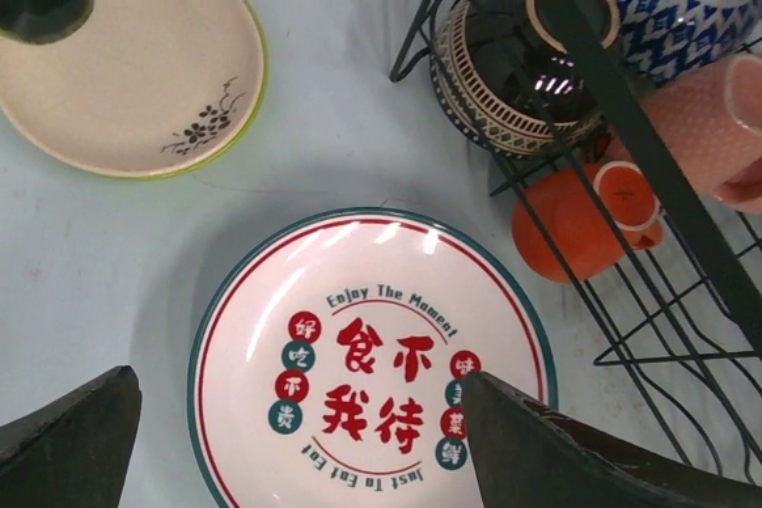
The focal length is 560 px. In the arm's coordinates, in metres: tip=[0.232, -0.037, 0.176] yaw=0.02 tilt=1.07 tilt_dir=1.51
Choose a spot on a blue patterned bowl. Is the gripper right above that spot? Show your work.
Blue patterned bowl: at (681, 33)
Where the gripper would land: (258, 399)
Error right in the picture ≈ 0.252 m
Error up in the picture ≈ 0.219 m
Picture right, in the arm's axes = (cos(yaw), sin(yaw)) = (cos(0.02), sin(0.02)) = (1.000, 0.020)
Picture up, in the arm's axes = (-sin(yaw), cos(yaw)) = (-0.020, 1.000)
Move = error right × picture right + error up × picture up = 0.252 × (1.000, 0.020) + 0.219 × (-0.020, 1.000) = (0.248, 0.224) m
Target = tip + move = (0.232, -0.037) + (0.248, 0.224) = (0.480, 0.187) m
Length of the move = √(0.248² + 0.224²) = 0.334 m
Lined up (within 0.02 m)? 0.334 ≥ 0.02, so no
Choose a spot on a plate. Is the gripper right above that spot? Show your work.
Plate: at (368, 307)
Where the gripper would land: (258, 399)
Error right in the picture ≈ 0.062 m
Error up in the picture ≈ 0.052 m
Picture right, in the arm's axes = (cos(yaw), sin(yaw)) = (cos(0.02), sin(0.02)) = (1.000, 0.020)
Picture up, in the arm's axes = (-sin(yaw), cos(yaw)) = (-0.020, 1.000)
Move = error right × picture right + error up × picture up = 0.062 × (1.000, 0.020) + 0.052 × (-0.020, 1.000) = (0.061, 0.053) m
Target = tip + move = (0.232, -0.037) + (0.061, 0.053) = (0.293, 0.016) m
Length of the move = √(0.061² + 0.053²) = 0.081 m
Lined up (within 0.02 m)? 0.081 ≥ 0.02, so no
